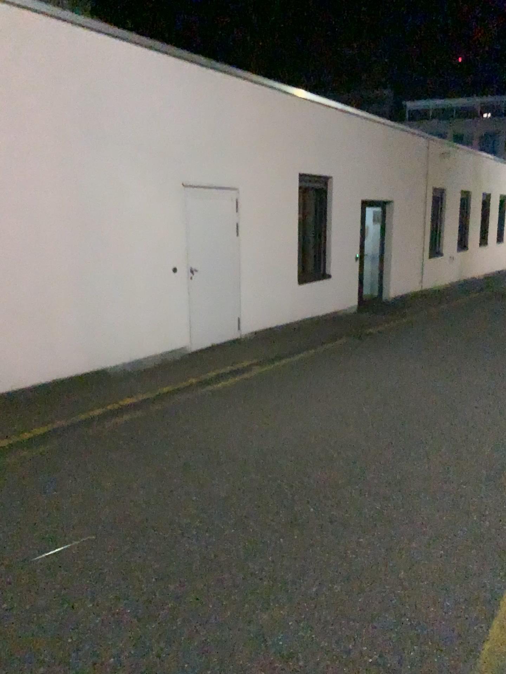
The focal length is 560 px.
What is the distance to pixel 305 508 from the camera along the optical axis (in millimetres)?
3174

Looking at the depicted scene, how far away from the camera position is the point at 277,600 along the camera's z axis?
93.5 inches

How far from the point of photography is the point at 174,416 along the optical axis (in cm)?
479

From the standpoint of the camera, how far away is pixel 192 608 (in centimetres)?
233

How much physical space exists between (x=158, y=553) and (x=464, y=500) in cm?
176

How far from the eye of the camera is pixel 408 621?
2.24 metres

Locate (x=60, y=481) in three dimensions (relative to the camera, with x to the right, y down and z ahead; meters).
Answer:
(-1.21, 0.96, 3.56)

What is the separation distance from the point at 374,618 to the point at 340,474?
1390mm

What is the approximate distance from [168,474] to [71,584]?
119cm

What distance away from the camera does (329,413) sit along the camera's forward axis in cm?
480

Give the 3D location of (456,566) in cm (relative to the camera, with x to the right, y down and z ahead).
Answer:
(94, 110, 261)

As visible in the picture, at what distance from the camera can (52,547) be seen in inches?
110

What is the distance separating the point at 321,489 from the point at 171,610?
1.34 metres

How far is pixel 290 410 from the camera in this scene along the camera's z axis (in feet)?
16.0

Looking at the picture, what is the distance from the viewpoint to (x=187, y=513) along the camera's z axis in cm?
313

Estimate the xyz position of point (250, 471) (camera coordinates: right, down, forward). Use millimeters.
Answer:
(-10, 925, 3674)
